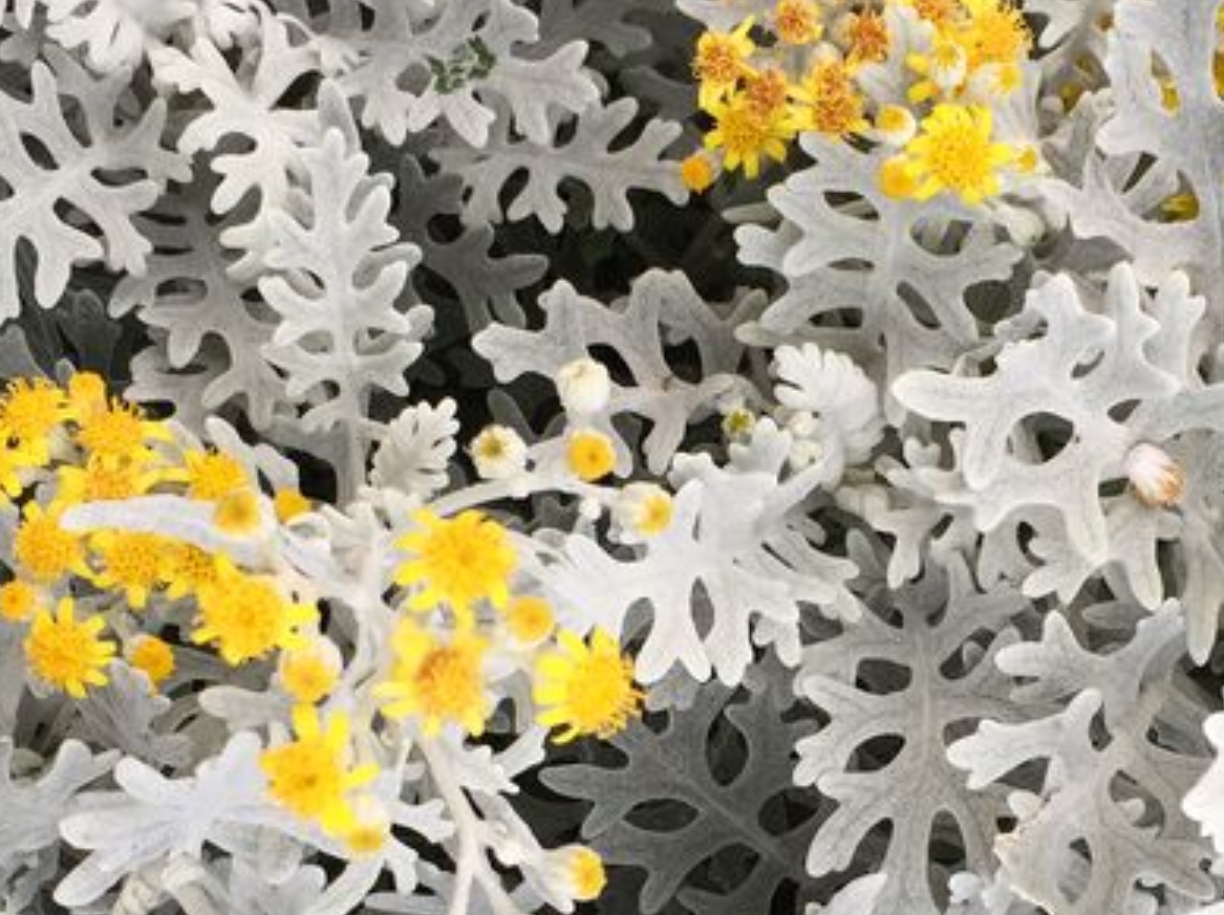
Q1. What's the camera's distance to the yellow flower cluster @ 838,11, in metres?
A1. 0.353 m

Q2. What's the distance from my viewpoint to the small yellow floret @ 951,155, in metres?
A2. 0.336 m

Q3. Checking: how far is the point at 888,64 from my camera right now, in metres?
A3. 0.344 m

Q4. What's the depth of the point at 731,482 in this frame, in metres?
A4. 0.335 m

Q5. Between the yellow flower cluster @ 838,11 and the small yellow floret @ 951,155, what's the distance, in metres?
A5. 0.027 m

Q6. Camera-to-point at 1099,680 range, in metres?
A6. 0.340 m

Q7. Roughly how far is the point at 1099,680 from the point at 888,64 in the actual scene, in metres?
A7. 0.064 m

Q8. How far does the camera sit from the point at 970,11, in metres?
A8. 0.346 m

